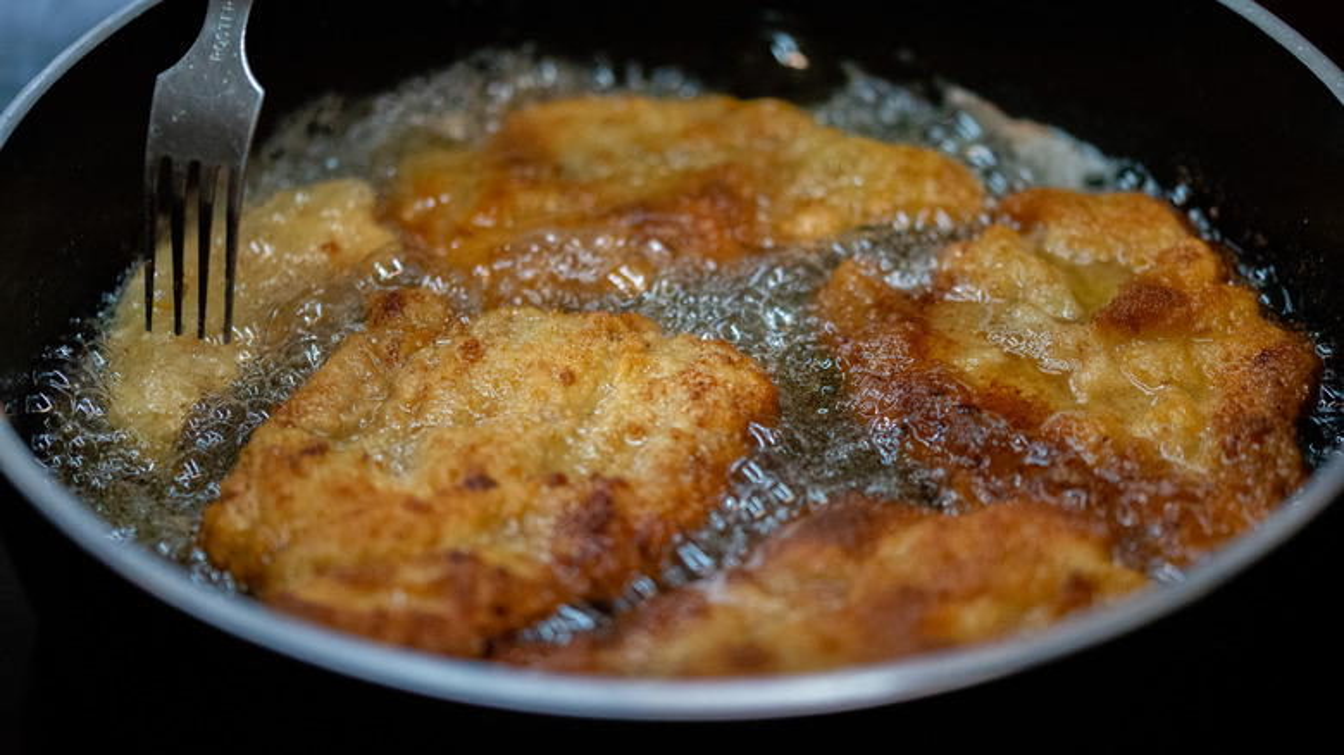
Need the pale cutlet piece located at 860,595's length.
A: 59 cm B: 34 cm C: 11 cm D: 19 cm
C
